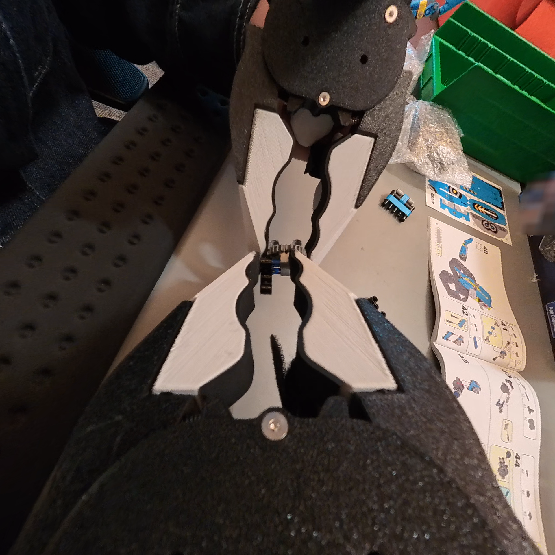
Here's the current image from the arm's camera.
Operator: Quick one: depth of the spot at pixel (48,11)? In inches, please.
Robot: 7.1 inches.
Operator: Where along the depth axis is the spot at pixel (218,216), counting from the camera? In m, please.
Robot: 0.241 meters.
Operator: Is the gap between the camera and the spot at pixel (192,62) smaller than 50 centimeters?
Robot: Yes.
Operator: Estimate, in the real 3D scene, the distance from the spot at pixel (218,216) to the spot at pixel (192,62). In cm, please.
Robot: 13.6 centimeters.
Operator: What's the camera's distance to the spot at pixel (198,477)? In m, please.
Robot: 0.044 meters.
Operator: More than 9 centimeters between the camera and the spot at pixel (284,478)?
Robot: No.
